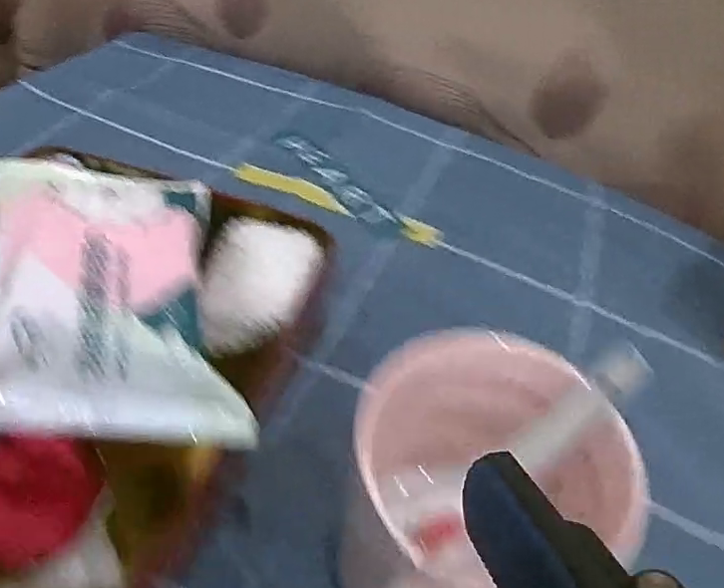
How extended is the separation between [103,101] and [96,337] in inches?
13.17

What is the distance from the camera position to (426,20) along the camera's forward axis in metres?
0.45

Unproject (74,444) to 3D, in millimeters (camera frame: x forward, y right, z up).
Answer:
(158, -80, -44)

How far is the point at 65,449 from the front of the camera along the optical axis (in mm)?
156

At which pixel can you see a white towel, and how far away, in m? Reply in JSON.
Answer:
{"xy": [263, 282], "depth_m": 0.246}

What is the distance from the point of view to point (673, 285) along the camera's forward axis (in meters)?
0.40

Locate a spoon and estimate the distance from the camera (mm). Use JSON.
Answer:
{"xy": [561, 425], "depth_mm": 202}

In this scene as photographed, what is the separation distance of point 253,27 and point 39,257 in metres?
0.40

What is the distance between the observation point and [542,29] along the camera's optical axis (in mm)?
429

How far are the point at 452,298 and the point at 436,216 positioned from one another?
0.07m

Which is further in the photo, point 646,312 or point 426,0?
point 426,0

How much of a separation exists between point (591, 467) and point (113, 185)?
20.2 centimetres

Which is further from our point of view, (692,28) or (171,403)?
(692,28)

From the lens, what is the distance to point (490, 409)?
21.4 cm

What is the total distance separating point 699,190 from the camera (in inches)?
17.89

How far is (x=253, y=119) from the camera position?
17.55 inches

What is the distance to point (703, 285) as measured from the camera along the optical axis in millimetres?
405

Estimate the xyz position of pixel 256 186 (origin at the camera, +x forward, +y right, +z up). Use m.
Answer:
(0.383, -0.066, 0.068)

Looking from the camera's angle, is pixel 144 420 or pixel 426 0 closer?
pixel 144 420
